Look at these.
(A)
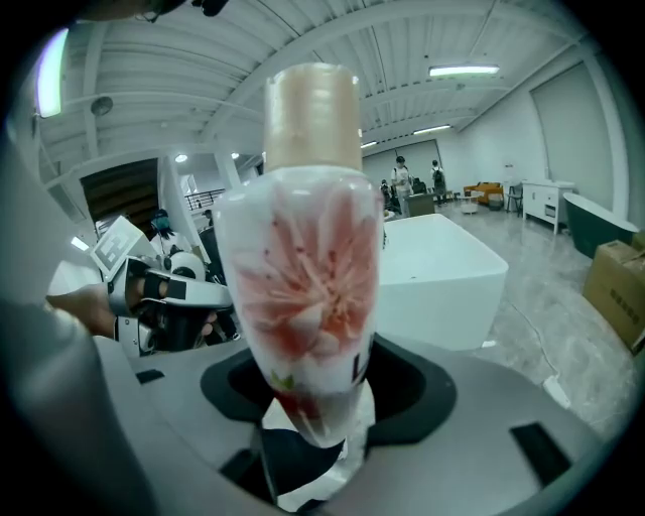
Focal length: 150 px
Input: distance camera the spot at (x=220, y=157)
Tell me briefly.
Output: The depth is 2.12 meters.
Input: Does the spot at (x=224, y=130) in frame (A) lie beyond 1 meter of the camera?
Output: Yes.
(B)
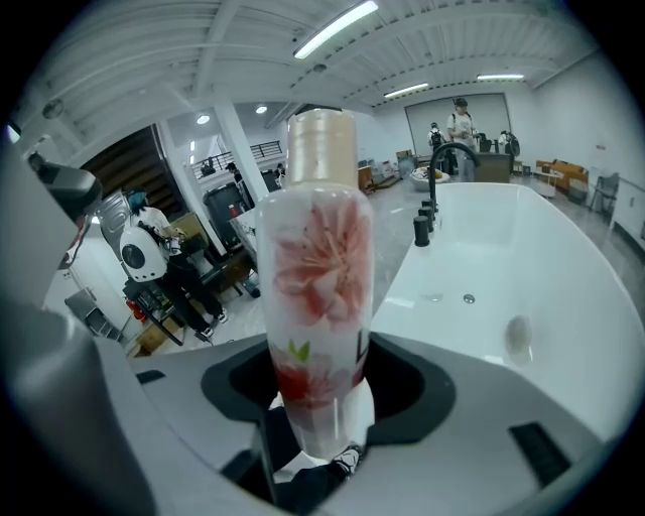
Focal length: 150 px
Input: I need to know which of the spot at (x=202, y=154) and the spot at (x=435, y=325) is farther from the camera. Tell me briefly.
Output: The spot at (x=202, y=154), by depth.
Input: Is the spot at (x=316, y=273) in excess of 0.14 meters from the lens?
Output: No.
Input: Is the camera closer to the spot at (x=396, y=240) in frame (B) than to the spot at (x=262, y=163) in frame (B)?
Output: Yes.
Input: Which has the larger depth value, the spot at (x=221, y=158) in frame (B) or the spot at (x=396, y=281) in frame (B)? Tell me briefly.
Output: The spot at (x=221, y=158) in frame (B), it's more distant.
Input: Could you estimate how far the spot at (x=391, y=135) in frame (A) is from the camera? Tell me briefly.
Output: The spot at (x=391, y=135) in frame (A) sits about 4.51 meters away.
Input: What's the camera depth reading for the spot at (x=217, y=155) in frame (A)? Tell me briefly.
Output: I'd estimate 2.13 meters.
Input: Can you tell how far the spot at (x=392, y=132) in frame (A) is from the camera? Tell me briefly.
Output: Estimated at 4.23 meters.
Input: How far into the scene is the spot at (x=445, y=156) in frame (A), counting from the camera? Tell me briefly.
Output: I'd say 4.02 meters.
